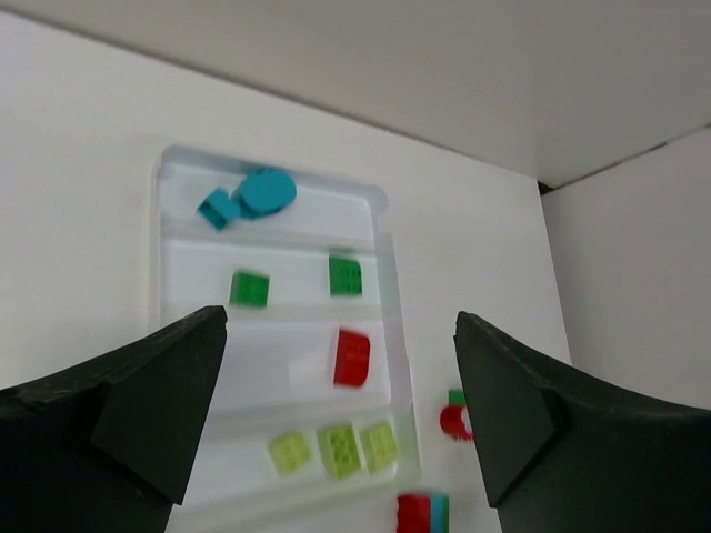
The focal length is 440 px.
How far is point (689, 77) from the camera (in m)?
0.544
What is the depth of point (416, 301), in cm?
57.2
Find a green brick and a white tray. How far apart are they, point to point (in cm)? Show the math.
Green brick: at (337, 439), depth ~ 43.4 cm
White tray: at (274, 389), depth ~ 43.0 cm
Difference across the image ~ 8.0 cm
Depth difference = 43.4 - 43.0 = 0.4 cm
Straight-line distance = sqrt(difference across the image**2 + depth difference**2) = sqrt(8.0**2 + 0.4**2) = 8.0 cm
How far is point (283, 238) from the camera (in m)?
0.474
